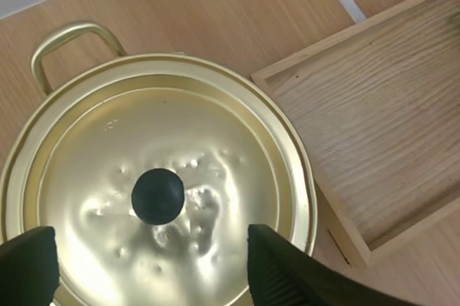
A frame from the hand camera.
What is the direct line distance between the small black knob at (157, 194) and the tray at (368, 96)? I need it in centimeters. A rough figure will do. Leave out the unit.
21

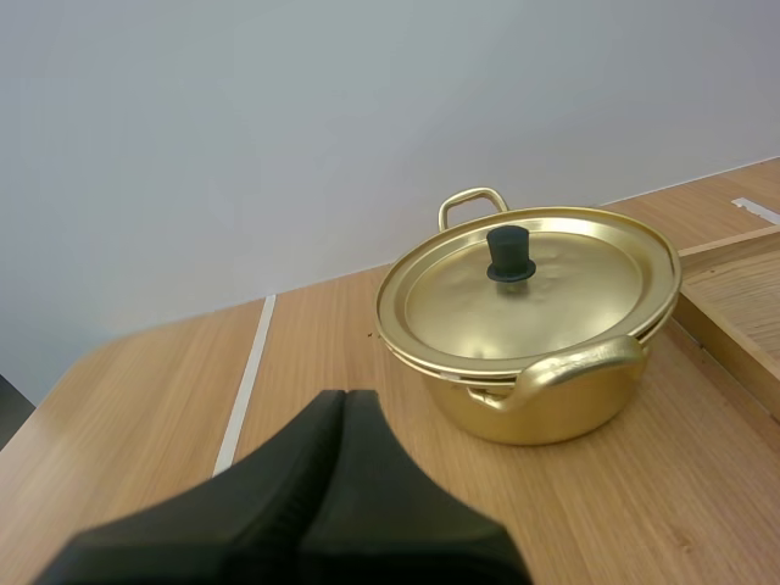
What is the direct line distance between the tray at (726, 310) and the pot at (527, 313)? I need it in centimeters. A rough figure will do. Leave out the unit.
15

